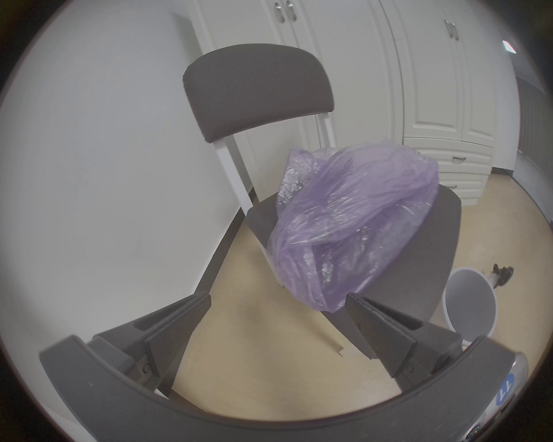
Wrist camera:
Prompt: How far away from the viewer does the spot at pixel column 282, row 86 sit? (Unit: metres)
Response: 0.27 metres.

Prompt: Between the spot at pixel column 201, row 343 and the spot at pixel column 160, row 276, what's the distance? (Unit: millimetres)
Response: 339 millimetres.

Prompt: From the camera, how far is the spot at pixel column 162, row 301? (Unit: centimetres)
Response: 46 centimetres.

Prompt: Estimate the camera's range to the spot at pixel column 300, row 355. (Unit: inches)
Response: 16 inches.

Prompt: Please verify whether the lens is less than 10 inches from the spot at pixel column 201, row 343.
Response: Nope.

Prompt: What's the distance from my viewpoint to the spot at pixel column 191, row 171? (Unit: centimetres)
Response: 68 centimetres.

